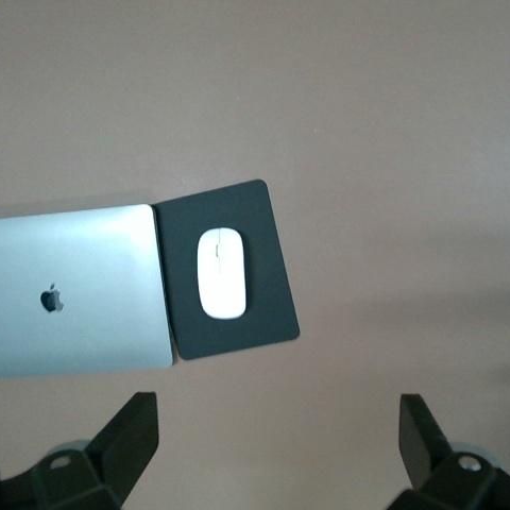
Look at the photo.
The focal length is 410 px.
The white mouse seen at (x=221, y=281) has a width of 0.057 m.
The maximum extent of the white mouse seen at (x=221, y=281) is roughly 0.112 m.
